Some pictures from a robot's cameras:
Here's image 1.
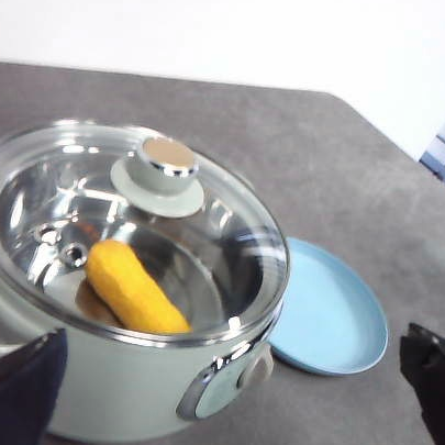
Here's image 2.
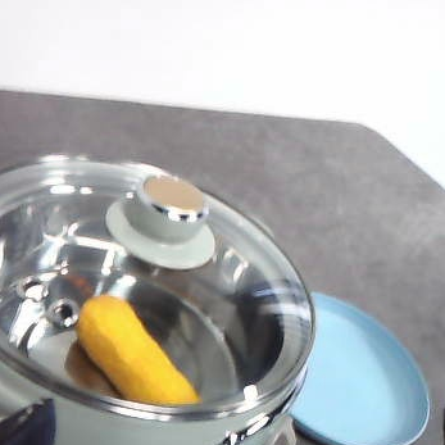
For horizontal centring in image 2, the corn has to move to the right.
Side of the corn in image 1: left.
